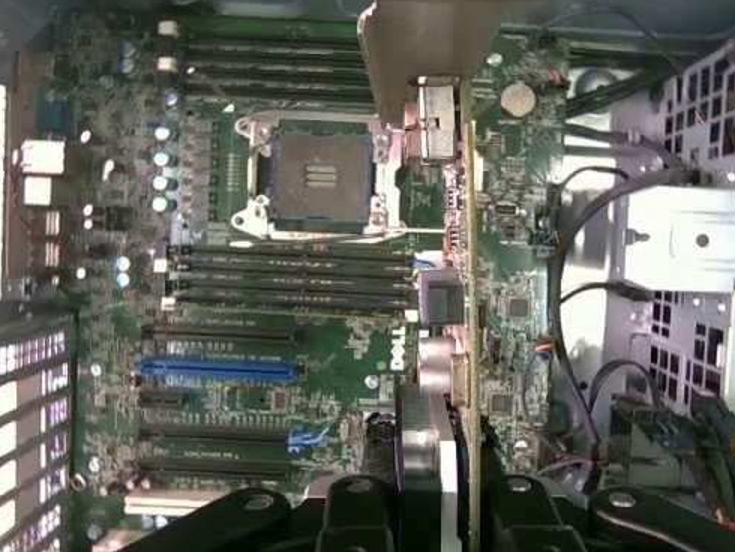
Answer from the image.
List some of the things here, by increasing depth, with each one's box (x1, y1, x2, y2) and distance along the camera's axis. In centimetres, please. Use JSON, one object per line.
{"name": "black cable", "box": [588, 358, 663, 410], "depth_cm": 33.7}
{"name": "black cable", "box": [564, 123, 686, 168], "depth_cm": 34.5}
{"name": "black memory slot", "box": [184, 82, 374, 108], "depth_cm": 34.7}
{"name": "black memory slot", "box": [140, 423, 288, 446], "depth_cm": 34.7}
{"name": "cpu socket", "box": [231, 111, 402, 242], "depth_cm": 34.8}
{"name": "black memory slot", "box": [135, 456, 291, 480], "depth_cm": 34.8}
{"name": "black memory slot", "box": [142, 324, 302, 345], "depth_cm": 34.8}
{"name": "blue expansion slot", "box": [140, 356, 297, 382], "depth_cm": 34.9}
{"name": "green computer motherboard", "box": [38, 15, 567, 546], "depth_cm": 35.2}

